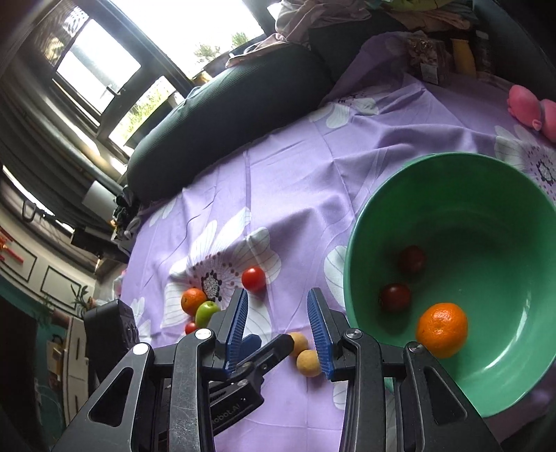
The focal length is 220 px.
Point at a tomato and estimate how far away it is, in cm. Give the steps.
Location: (253, 280)
Edge pixels: (253, 266), (253, 291)
Size in pixels = 291 − 266 = 25 px
Physical size ≈ 3.1 cm
Distance from the camera = focal length × physical size ÷ size in pixels = 220 × 3.1 ÷ 25 = 27.3 cm
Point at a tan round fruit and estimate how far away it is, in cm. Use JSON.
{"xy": [308, 360], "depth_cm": 17.1}
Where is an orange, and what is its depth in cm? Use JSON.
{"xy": [443, 325], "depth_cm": 10.9}
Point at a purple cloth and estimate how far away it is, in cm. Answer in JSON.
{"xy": [278, 206], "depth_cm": 31.2}
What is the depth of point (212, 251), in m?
0.313
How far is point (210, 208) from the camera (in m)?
0.429
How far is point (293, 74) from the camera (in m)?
0.423
